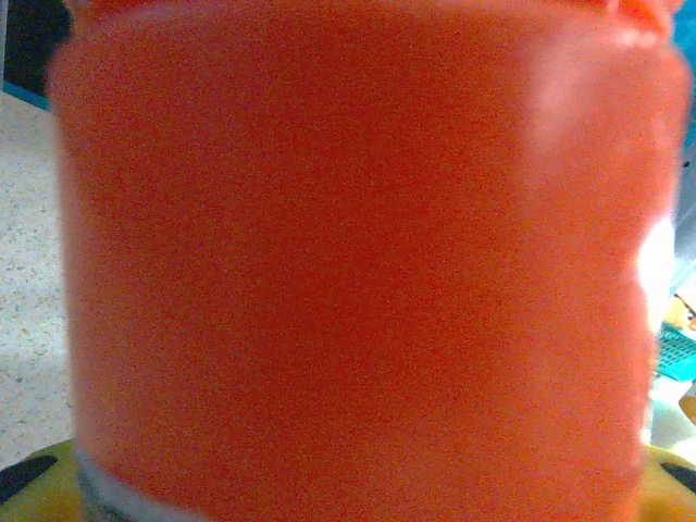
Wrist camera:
Can you tell if the point at (x=21, y=135) is more than 40 cm away from the camera?
Options: No | Yes
-> Yes
What is the Euclidean distance between the point at (x=11, y=400) and the point at (x=29, y=188)?
Options: 25.8 cm | 6.5 cm | 12.9 cm
-> 25.8 cm
what is distance of the point at (x=3, y=261) to the camera
Options: 241.7 cm | 125.9 cm | 65.5 cm | 34.1 cm
-> 34.1 cm
Camera-to-point at (x=11, y=400) range?
Options: 26.0 cm | 12.6 cm | 37.4 cm | 18.1 cm
-> 26.0 cm
Guess how far the point at (x=30, y=295) is from the lens.
Options: 10.3 cm | 32.6 cm | 58.1 cm | 18.3 cm
-> 32.6 cm
What depth does the camera see the point at (x=29, y=188) at?
Options: 28.0 cm | 42.7 cm
-> 42.7 cm
